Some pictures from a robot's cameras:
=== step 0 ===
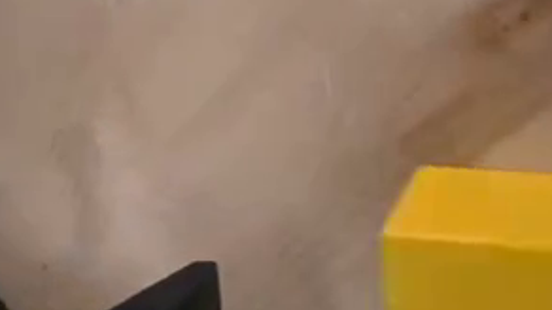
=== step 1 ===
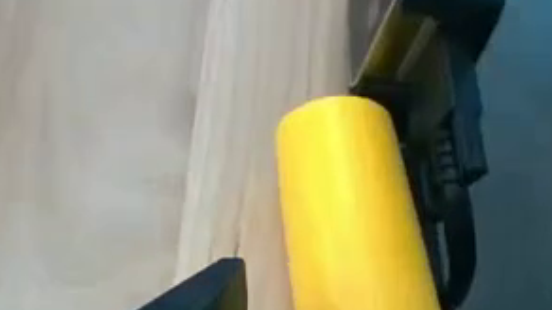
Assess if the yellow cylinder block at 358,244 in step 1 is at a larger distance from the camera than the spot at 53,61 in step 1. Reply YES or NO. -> NO
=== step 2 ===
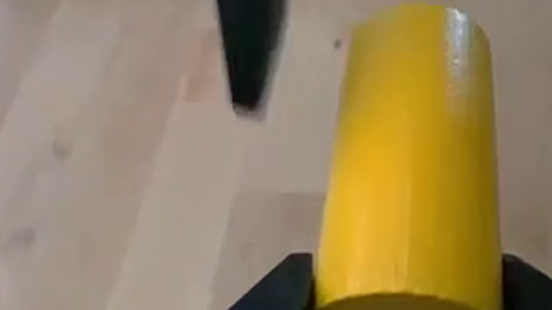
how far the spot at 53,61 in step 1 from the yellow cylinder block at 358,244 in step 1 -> I'd say 10.3 cm.
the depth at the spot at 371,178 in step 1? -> Approximately 12.8 cm.
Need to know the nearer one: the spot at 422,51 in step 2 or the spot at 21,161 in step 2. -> That would be the spot at 422,51 in step 2.
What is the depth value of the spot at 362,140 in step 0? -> Looks like 11.8 cm.
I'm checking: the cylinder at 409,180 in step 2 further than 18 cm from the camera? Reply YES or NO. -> NO
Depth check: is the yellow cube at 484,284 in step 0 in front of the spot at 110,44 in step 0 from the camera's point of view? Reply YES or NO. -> YES
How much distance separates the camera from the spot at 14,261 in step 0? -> I'd estimate 17.2 cm.
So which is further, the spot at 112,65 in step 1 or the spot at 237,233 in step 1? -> Farther: the spot at 112,65 in step 1
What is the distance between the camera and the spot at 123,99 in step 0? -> Estimated at 13.9 cm.
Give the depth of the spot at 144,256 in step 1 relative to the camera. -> 14.3 cm or so.
